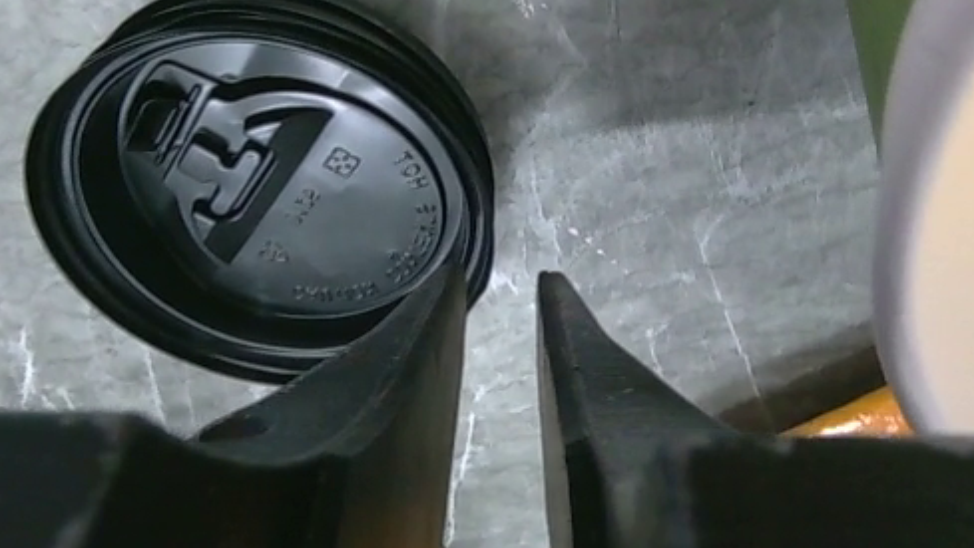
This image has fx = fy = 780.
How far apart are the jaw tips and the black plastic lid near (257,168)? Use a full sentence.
The distance separating the black plastic lid near (257,168) from the fingertips is 5.6 cm.
